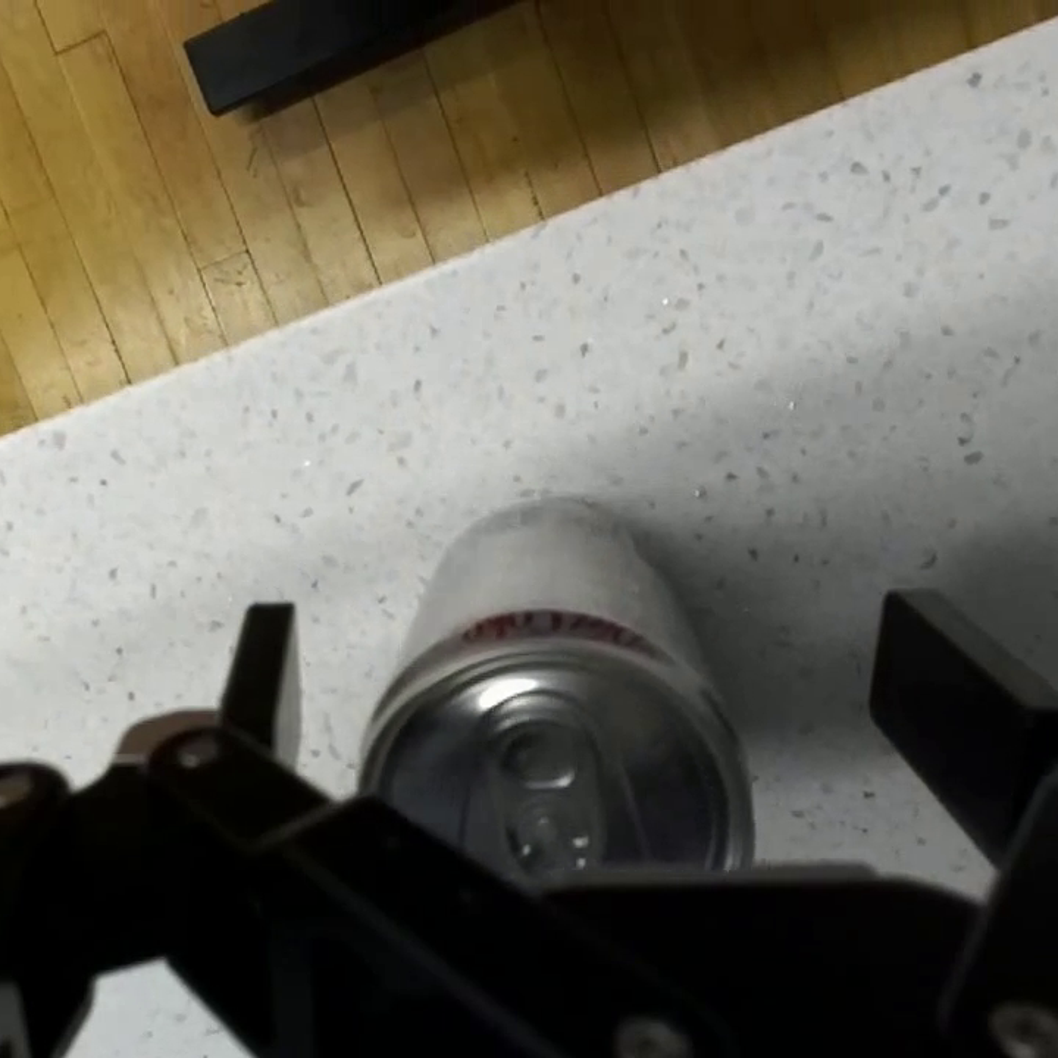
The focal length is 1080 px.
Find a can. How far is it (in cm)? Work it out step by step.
Location: (548, 744)
Opposite edges: (379, 700), (708, 679)
Size in the image = sqrt((708 - 379)^2 + (700 - 679)^2) = 330 px
Actual size ≈ 4.6 cm
Depth = focal length * actual size / size in the image = 1080 * 4.6 / 330 = 15.1 cm
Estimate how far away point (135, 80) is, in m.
1.087
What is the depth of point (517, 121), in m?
1.040
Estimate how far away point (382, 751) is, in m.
0.149
